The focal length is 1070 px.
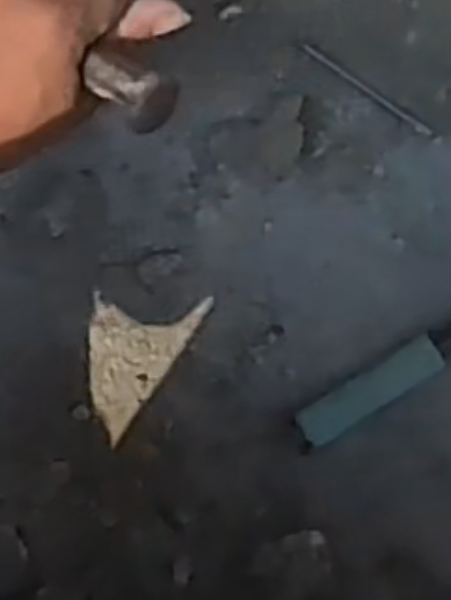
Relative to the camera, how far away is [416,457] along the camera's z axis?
1.831 feet

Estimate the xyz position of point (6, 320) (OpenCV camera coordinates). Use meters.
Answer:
(-0.109, 0.010, 0.540)

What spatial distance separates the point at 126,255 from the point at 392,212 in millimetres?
133

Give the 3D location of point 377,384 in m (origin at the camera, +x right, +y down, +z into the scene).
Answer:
(0.076, 0.042, 0.533)

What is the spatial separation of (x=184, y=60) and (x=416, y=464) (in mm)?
239

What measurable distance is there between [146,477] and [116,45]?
0.232 metres

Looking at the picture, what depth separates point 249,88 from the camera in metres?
0.514

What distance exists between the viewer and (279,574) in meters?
0.554

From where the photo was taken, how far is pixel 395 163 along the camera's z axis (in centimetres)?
51.7

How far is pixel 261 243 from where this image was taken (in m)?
0.529

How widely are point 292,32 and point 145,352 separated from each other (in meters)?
0.173

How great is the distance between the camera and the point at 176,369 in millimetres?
544

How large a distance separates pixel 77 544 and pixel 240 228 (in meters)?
0.182

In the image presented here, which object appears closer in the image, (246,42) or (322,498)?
(246,42)

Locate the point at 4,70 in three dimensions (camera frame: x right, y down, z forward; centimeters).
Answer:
(-7.9, -8.3, 38.7)

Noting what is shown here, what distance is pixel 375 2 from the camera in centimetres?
51.2

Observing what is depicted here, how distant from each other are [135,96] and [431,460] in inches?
10.57

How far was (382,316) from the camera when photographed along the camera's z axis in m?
0.531

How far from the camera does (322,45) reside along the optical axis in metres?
0.512
